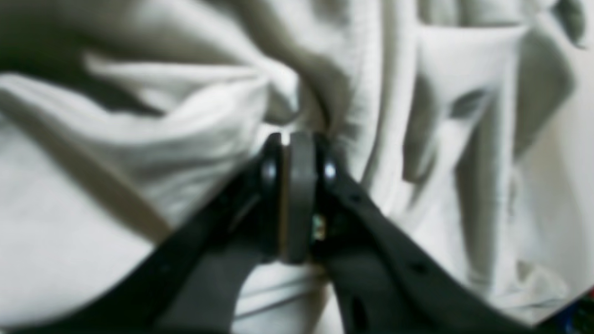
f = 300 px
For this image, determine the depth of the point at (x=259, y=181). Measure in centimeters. 9.4 centimeters
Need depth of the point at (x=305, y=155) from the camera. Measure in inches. 3.8 inches
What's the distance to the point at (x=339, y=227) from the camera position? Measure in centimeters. 8.9 centimeters
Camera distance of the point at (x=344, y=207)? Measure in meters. 0.085 meters
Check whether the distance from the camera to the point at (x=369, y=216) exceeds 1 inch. yes
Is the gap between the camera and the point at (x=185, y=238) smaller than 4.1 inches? yes
